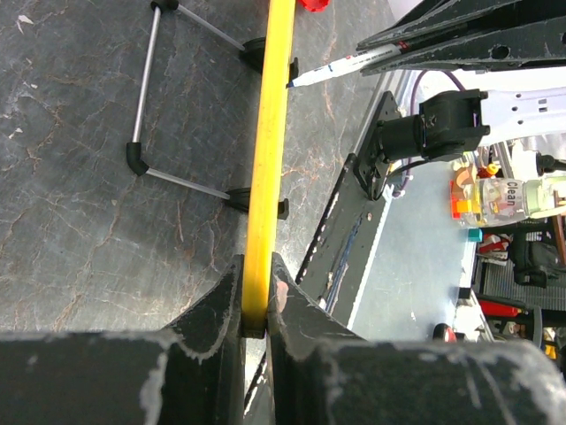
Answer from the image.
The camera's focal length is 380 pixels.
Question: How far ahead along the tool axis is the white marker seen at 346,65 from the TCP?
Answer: Roughly 15.5 centimetres.

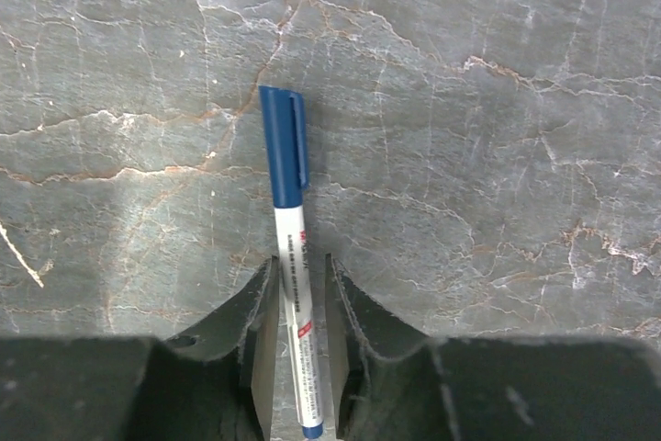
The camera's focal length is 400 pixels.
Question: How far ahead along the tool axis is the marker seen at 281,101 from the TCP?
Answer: Roughly 3.2 centimetres.

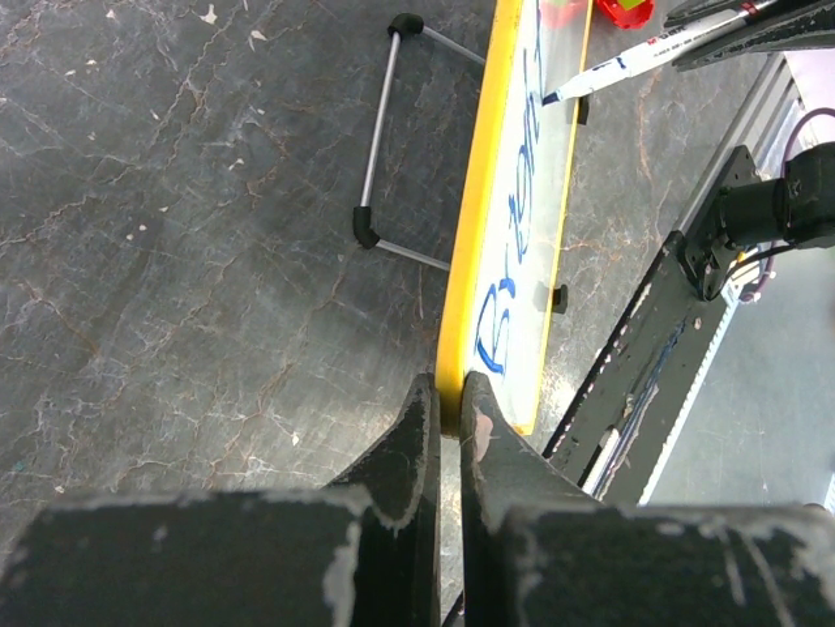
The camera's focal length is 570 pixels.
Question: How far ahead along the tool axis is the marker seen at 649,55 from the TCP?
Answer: Roughly 12.8 centimetres.

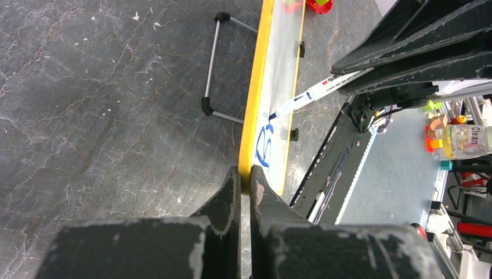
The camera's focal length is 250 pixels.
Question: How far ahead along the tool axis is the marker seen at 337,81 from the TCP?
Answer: Roughly 6.0 centimetres.

